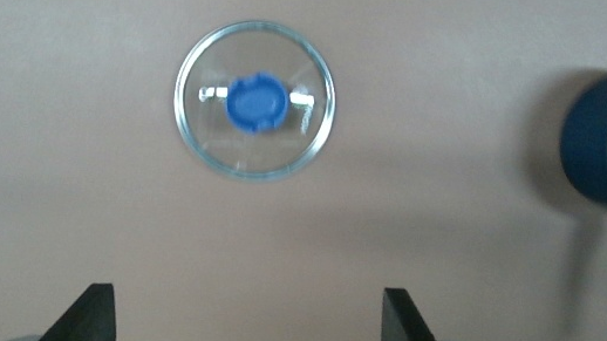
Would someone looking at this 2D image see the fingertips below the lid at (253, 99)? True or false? True
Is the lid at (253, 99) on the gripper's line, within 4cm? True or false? False
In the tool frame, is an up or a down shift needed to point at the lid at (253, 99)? Up
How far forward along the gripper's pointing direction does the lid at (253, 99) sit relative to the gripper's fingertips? Approximately 287mm
